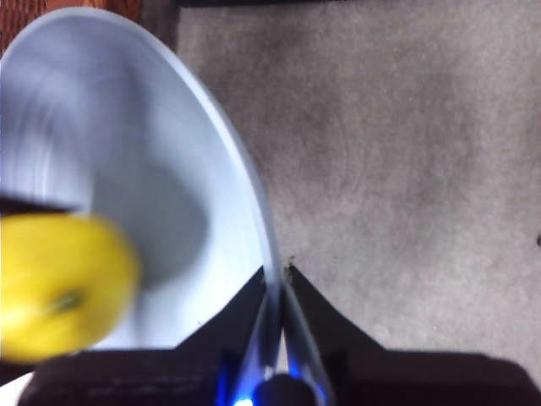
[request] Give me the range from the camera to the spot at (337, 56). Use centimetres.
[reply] 24
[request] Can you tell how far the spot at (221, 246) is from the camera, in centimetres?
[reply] 16
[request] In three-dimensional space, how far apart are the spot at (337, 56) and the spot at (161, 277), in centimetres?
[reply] 17
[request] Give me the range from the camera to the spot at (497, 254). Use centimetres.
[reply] 20
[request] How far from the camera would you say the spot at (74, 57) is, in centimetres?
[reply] 17
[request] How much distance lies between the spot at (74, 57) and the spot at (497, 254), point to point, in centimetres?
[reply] 22
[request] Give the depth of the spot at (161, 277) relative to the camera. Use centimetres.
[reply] 18
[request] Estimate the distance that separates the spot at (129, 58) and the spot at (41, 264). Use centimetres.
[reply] 9
